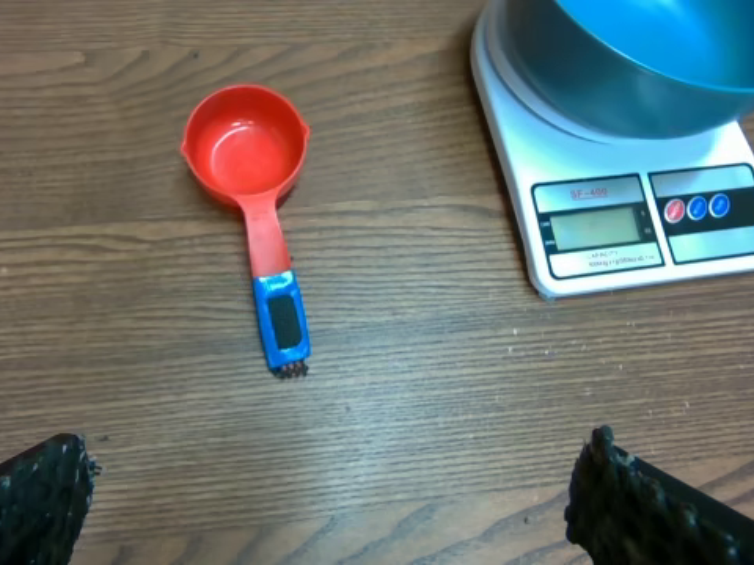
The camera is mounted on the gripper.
Input: To keep a napkin apart from the white scale at pixel 643,211, which side of the photo, left or right, should it be placed on?
Output: left
Input: If we cropped this photo down to only its left half, would the part of the white scale at pixel 643,211 still be in it?
Output: no
Input: From the middle of the image, which direction, right or left, should a sideways sweep go so that it meets the blue bowl at pixel 660,41 on its way to the border?
Output: right
